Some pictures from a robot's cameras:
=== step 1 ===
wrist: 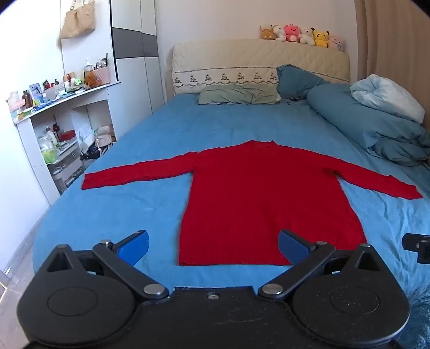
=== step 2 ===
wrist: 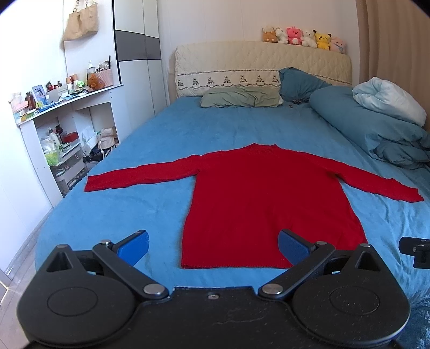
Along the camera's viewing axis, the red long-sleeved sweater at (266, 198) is 51.0 cm out.
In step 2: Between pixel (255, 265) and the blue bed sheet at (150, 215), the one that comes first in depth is pixel (255, 265).
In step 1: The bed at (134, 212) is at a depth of 48.4 cm.
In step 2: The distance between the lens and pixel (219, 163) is 69.4 cm.
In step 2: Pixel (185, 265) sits 35.8 cm from the camera.
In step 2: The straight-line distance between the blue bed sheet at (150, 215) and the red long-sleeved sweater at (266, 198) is 30.1 cm.
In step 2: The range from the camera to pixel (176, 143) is 88.3 cm.
